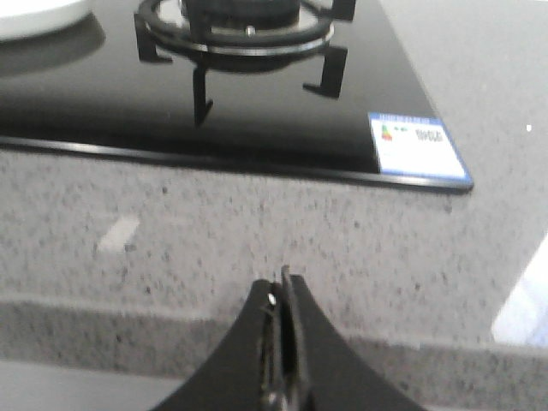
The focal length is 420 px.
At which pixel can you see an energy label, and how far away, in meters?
[415, 145], 0.244 meters

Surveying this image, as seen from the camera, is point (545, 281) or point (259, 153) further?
point (259, 153)

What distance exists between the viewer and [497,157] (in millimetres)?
256

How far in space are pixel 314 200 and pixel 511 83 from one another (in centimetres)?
25.0

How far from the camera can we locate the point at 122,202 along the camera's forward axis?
0.198 m

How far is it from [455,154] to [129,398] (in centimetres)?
20.1

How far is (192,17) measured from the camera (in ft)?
1.165

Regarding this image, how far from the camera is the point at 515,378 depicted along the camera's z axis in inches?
6.14

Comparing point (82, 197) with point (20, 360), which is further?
point (82, 197)

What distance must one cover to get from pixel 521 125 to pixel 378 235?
173 mm

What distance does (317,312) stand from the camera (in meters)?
0.092

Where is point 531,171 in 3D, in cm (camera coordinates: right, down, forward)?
(15.0, -1.4, 24.6)

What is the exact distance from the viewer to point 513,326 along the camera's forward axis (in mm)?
159

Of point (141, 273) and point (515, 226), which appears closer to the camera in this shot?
point (141, 273)

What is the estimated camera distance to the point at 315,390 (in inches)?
2.56

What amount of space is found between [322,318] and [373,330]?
72 millimetres

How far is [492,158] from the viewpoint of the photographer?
25.4 cm

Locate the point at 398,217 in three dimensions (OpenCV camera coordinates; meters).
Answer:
(0.061, 0.011, 0.204)
